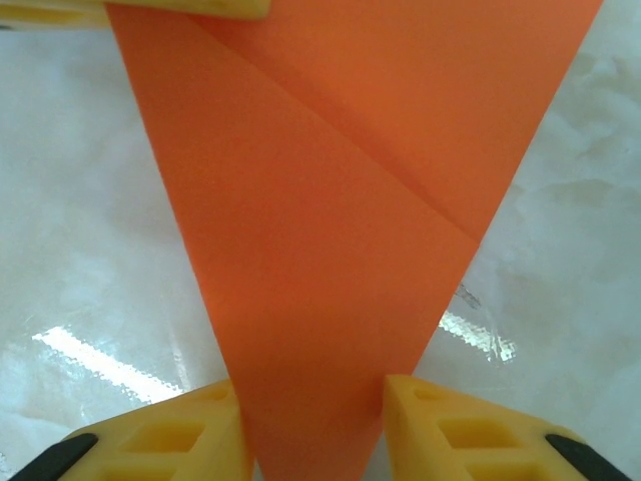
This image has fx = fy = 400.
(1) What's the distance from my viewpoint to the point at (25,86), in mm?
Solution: About 100 millimetres.
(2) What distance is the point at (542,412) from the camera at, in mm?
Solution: About 104 millimetres.
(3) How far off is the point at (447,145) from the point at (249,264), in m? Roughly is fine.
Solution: Roughly 0.05 metres in a straight line.
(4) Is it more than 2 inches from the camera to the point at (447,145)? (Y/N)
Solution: Y
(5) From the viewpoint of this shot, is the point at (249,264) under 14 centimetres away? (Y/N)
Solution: Y
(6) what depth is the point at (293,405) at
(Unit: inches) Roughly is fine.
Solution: I'd estimate 3 inches.
